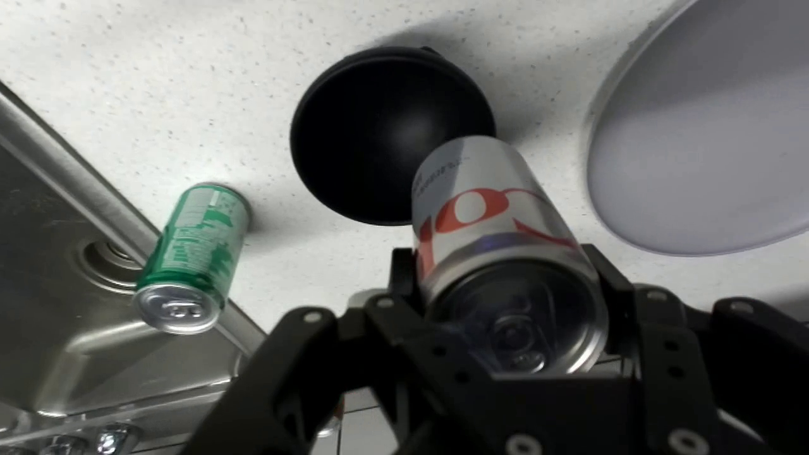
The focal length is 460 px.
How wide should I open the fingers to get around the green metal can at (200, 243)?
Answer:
5.5 centimetres.
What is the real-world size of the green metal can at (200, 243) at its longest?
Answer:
11.4 centimetres.
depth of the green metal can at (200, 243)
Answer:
31.5 centimetres.
